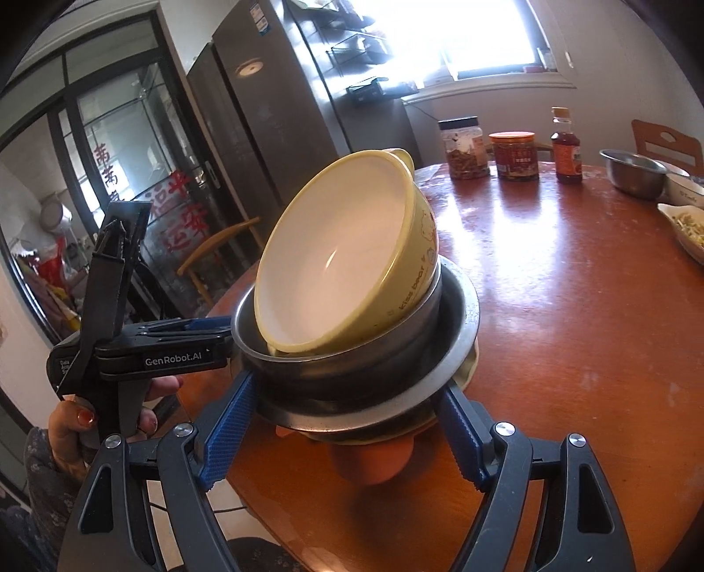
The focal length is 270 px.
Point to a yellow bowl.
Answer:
(339,260)

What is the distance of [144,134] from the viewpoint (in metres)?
1.058

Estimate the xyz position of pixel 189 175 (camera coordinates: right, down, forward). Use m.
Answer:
(-0.989, -0.785, 1.360)

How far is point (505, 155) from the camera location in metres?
0.409

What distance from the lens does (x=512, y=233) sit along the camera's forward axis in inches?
11.25

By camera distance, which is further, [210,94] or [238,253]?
[238,253]

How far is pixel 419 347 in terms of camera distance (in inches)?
4.44

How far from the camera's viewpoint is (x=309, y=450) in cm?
16.3

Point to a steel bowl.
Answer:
(634, 172)

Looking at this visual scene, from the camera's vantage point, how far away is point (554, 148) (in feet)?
1.110

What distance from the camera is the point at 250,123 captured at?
1.023m

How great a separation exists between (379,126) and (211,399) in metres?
1.208

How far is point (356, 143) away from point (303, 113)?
0.245m

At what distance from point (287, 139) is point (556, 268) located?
3.591 ft

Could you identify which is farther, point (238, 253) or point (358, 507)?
point (238, 253)

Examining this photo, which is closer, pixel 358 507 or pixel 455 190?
pixel 358 507

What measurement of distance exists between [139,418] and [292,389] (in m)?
0.128

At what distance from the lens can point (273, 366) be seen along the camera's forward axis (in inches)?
4.15

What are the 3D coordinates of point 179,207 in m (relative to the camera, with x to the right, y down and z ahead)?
(-1.027, -0.576, 1.359)
